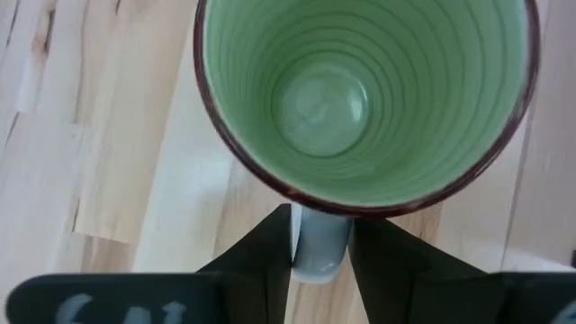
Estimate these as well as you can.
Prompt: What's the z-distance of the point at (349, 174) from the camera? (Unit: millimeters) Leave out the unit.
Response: 125

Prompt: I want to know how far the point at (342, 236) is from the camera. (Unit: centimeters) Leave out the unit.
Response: 10.0

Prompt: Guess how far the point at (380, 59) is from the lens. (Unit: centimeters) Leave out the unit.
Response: 13.3

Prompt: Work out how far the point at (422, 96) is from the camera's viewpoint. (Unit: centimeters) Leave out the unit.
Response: 11.2

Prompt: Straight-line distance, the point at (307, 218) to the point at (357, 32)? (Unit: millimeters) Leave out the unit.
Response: 86

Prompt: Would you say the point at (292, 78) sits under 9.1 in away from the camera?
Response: Yes.

